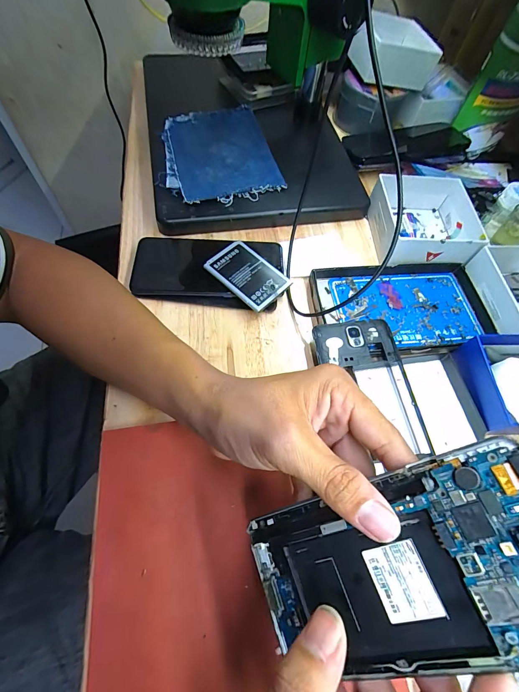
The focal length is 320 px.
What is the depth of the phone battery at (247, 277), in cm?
32.9
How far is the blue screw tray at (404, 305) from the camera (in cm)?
33.6
